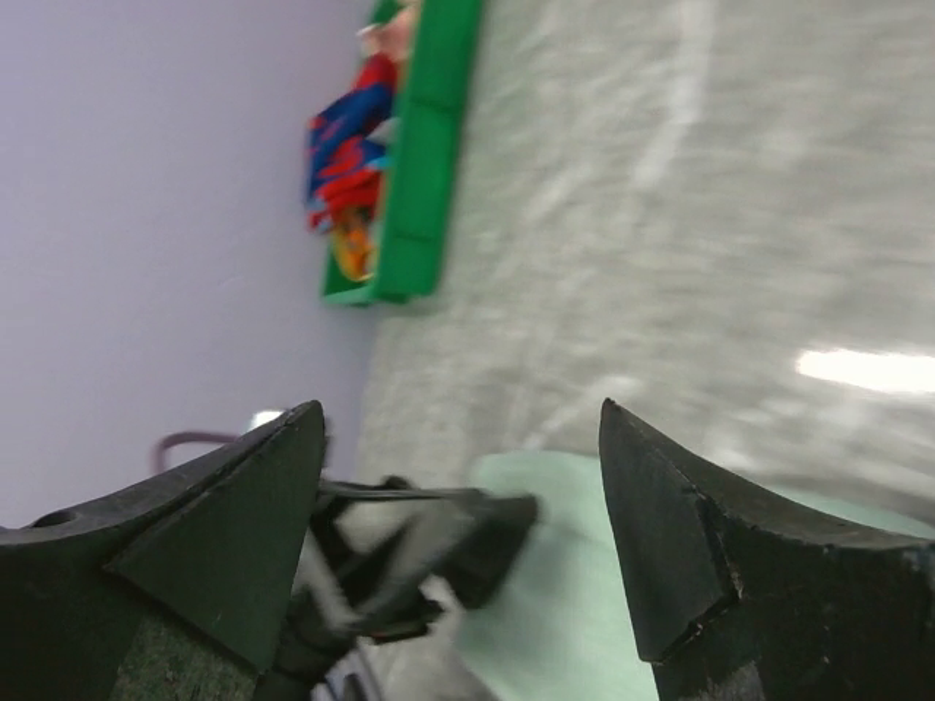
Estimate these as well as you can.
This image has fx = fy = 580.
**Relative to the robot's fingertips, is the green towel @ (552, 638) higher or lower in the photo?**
Lower.

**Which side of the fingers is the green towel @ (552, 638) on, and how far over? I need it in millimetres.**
42 millimetres to the right.

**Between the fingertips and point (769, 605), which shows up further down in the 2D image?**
Point (769, 605).

